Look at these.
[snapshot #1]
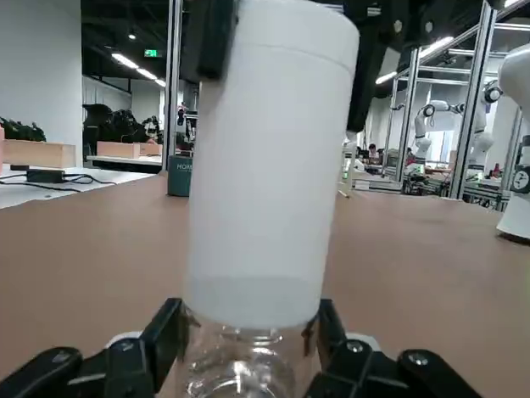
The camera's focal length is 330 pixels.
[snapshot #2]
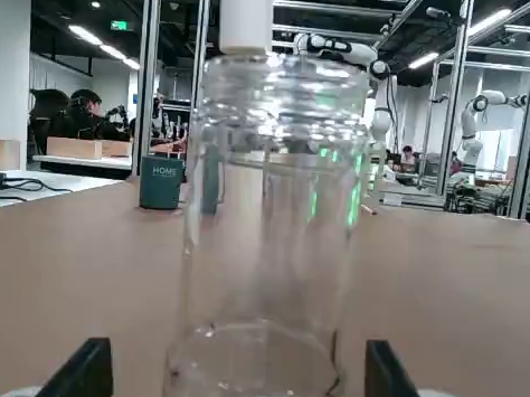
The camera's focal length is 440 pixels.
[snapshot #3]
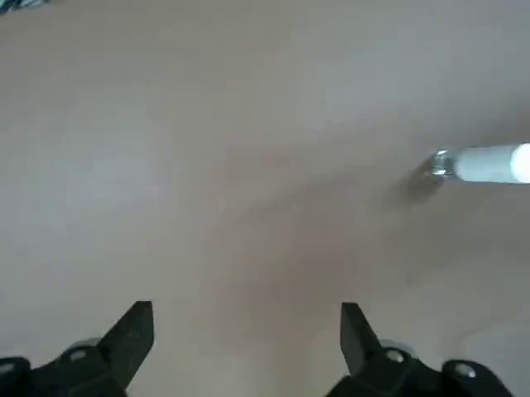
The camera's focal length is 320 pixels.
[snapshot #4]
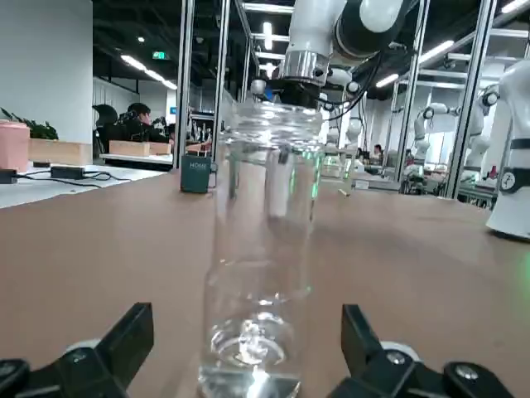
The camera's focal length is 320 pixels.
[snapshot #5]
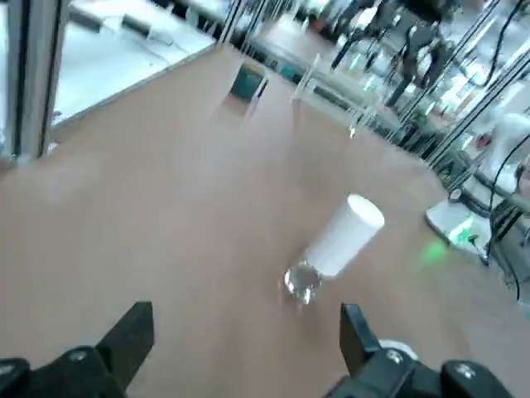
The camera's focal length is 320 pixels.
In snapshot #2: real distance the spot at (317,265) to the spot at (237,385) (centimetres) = 4.8
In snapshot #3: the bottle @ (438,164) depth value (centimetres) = 64.8
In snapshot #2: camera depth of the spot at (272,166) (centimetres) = 12.6
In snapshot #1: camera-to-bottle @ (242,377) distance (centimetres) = 12.2
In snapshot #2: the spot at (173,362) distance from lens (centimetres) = 15.8
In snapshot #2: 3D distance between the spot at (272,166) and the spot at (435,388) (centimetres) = 21.5
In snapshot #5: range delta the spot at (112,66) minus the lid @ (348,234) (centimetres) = 40.2
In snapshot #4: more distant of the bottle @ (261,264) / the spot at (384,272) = spot at (384,272)
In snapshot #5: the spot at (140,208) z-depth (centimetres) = 50.2
